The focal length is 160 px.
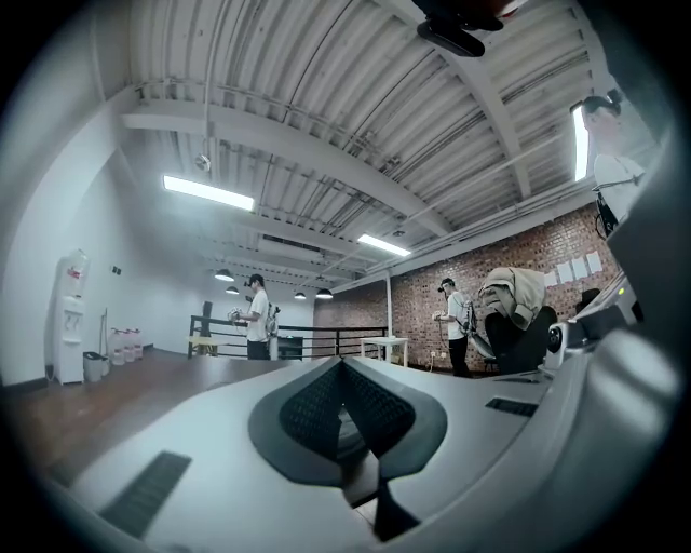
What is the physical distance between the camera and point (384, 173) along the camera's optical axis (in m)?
2.086

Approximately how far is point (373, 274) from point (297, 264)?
2488 millimetres

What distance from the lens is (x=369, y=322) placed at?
5.012 metres

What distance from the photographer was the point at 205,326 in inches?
108.45

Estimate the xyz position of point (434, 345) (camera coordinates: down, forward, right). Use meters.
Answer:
(1.630, 3.181, 2.093)

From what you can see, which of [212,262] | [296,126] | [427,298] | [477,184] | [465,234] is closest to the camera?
[296,126]

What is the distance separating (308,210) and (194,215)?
2.162 meters

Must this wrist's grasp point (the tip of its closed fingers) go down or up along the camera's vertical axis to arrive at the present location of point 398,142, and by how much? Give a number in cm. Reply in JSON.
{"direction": "up", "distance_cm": 163.8}

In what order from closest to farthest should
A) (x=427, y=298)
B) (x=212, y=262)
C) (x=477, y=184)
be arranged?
(x=477, y=184), (x=427, y=298), (x=212, y=262)

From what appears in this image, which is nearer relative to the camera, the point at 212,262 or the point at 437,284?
the point at 437,284

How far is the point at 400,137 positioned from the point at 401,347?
169.73 inches

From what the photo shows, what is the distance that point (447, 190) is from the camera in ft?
7.394

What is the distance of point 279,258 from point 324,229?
82.77 inches

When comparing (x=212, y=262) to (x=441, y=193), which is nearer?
(x=441, y=193)

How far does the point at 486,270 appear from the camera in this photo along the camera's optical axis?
2.573 metres

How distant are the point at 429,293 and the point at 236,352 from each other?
19.089 ft

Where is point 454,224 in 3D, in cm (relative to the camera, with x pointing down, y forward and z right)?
(-110.4, 316.0, 254.3)

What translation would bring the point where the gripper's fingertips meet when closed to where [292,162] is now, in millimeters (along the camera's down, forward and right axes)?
(-1543, 1783, -674)

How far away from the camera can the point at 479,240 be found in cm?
274.4

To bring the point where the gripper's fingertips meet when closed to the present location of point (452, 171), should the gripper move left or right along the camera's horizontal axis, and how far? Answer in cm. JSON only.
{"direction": "right", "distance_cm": 162.2}

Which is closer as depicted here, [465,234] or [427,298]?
[465,234]

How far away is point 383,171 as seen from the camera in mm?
2039

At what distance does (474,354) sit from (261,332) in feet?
12.209

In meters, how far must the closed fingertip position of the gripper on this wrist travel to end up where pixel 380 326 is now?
4.897

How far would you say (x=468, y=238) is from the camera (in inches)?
116.80

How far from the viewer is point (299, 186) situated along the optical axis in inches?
91.37

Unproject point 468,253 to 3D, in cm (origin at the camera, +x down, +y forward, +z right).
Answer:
(-42.0, 295.4, 271.5)
